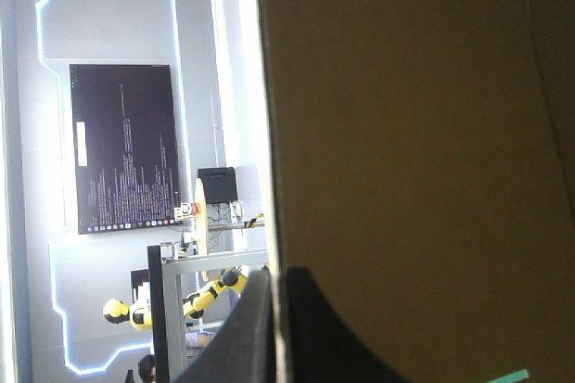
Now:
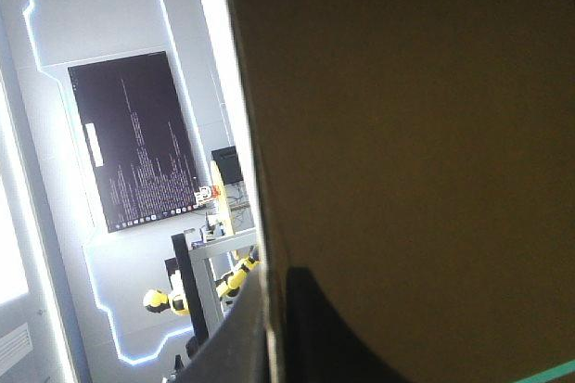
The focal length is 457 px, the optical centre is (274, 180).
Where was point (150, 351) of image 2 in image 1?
[100, 363]
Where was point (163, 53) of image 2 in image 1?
[167, 67]
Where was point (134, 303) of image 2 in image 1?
[92, 311]
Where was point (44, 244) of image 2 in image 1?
[11, 236]
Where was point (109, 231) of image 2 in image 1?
[80, 233]
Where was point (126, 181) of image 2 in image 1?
[107, 185]
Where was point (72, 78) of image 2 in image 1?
[72, 75]
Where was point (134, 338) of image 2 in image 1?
[85, 347]
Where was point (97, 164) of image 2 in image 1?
[81, 164]
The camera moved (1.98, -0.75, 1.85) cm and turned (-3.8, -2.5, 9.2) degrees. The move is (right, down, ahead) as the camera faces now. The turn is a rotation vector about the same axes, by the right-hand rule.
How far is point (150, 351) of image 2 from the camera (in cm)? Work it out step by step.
In image 1: (100, 363)
Lens distortion: small
Without the rotation = (100, 363) rotated by (3.8, 2.5, -9.2) degrees = (154, 349)
Parallax in x = 154 - 150 = 4 px, too small to triangulate
Estimated depth: about 333.0 cm
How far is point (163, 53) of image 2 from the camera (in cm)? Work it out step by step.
In image 1: (167, 67)
Lens distortion: small
Without the rotation = (167, 67) rotated by (3.8, 2.5, -9.2) degrees = (167, 53)
Parallax in x = 167 - 163 = 4 px, too small to triangulate
Estimated depth: about 334.5 cm
